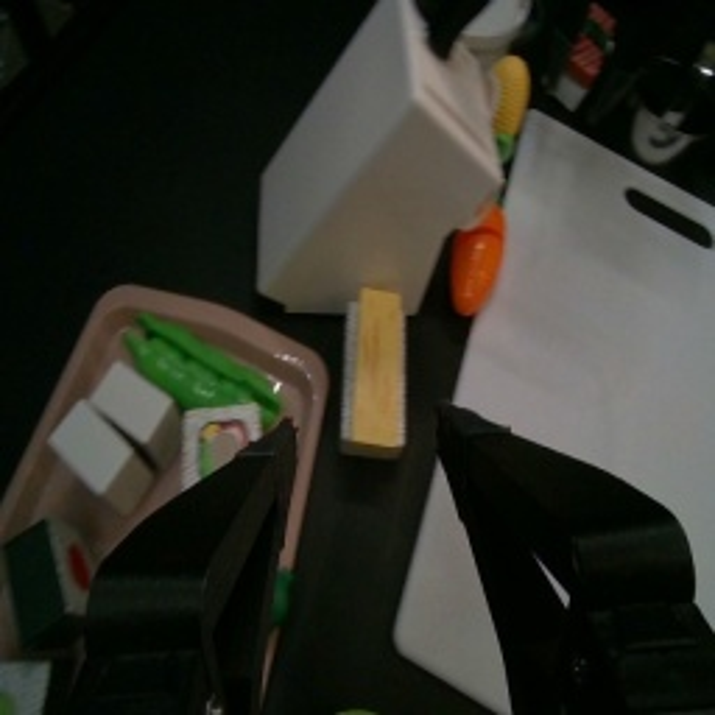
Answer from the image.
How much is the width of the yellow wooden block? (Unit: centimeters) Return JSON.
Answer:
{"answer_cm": 3.5}
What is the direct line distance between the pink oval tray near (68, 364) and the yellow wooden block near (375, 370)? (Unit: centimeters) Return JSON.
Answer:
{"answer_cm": 18.1}
